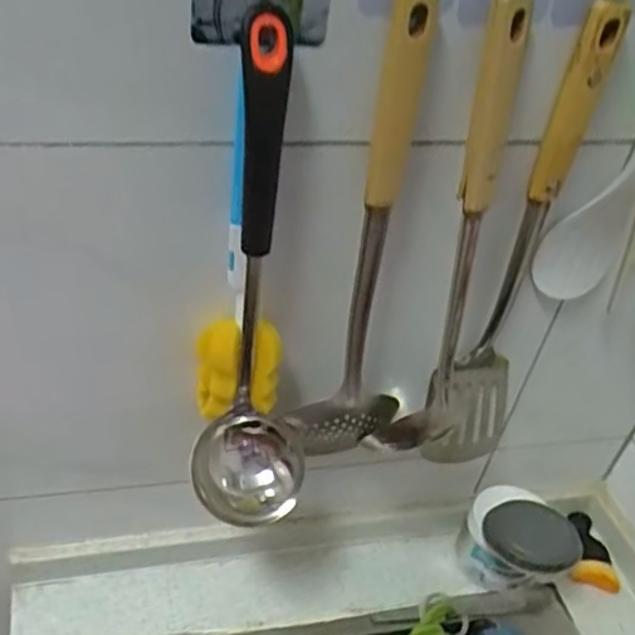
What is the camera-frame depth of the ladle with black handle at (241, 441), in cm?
46.4
